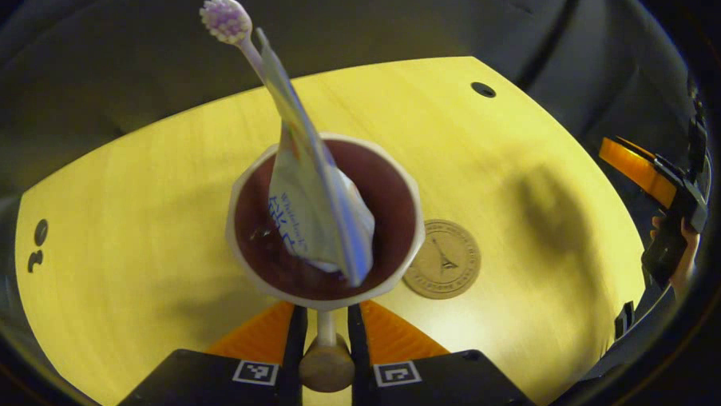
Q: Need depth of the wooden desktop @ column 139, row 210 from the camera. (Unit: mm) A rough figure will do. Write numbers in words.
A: Two hundred twenty-three millimetres.
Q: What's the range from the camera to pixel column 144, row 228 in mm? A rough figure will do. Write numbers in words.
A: Two hundred fourteen millimetres.
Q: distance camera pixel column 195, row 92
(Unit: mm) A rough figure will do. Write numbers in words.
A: Two hundred sixty-four millimetres.
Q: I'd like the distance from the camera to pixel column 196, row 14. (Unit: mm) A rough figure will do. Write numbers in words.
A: One hundred fifty-six millimetres.
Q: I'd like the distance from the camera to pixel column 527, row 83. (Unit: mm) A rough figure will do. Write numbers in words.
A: Five hundred ninety-eight millimetres.
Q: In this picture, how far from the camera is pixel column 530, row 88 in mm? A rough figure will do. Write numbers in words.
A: Six hundred two millimetres.
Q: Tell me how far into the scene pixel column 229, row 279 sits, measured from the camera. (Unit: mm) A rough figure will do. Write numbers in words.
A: Two hundred ten millimetres.
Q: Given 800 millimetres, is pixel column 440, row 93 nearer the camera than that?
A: Yes.
